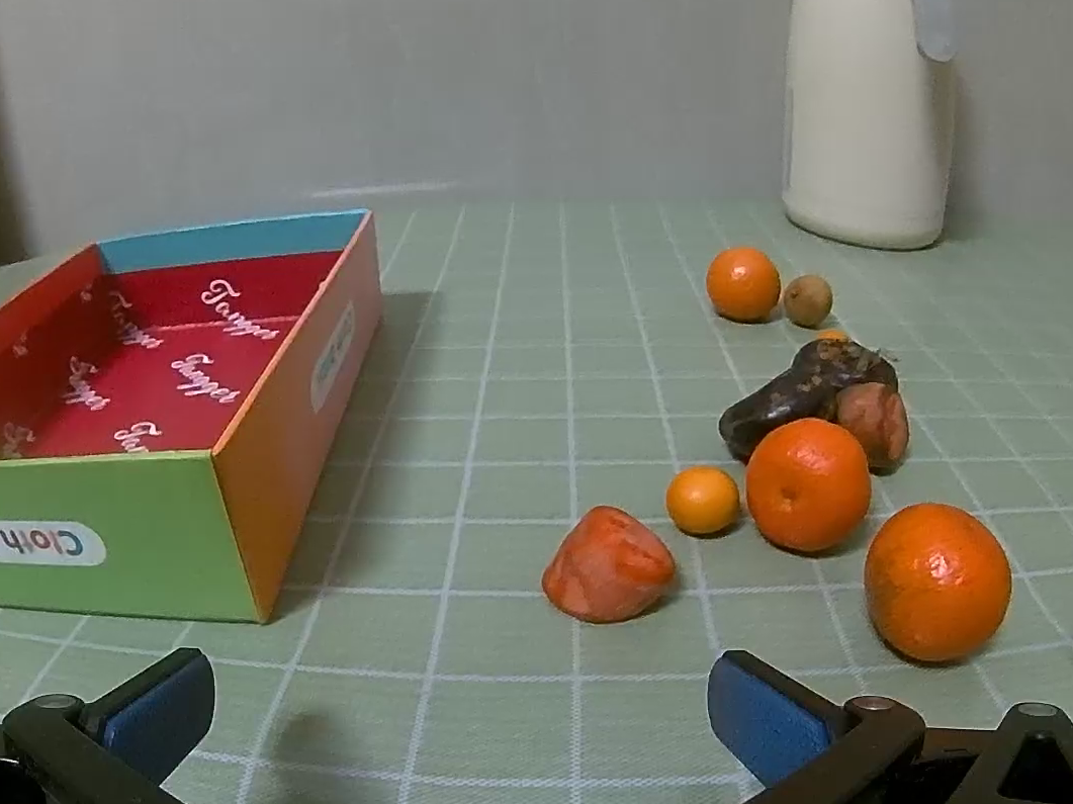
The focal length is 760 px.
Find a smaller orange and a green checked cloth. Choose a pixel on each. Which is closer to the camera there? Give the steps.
Smaller orange: pixel (703, 499), depth ~ 22.6 cm
Green checked cloth: pixel (416, 709), depth ~ 18.5 cm
Comparison: 18.5 < 22.6
Closer to the camera: green checked cloth
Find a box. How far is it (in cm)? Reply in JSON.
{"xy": [186, 430], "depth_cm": 31.2}
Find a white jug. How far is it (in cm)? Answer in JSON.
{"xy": [871, 10], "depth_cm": 38.1}
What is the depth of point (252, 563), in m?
0.204
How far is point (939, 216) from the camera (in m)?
0.466
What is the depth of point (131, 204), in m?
0.667
